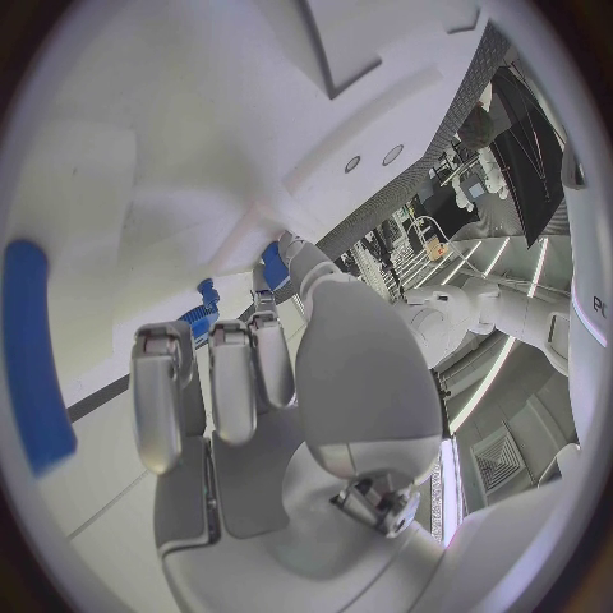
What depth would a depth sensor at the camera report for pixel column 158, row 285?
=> approx. 84 mm
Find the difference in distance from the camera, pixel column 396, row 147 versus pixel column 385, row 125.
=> approx. 29 mm
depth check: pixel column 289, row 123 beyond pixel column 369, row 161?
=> no
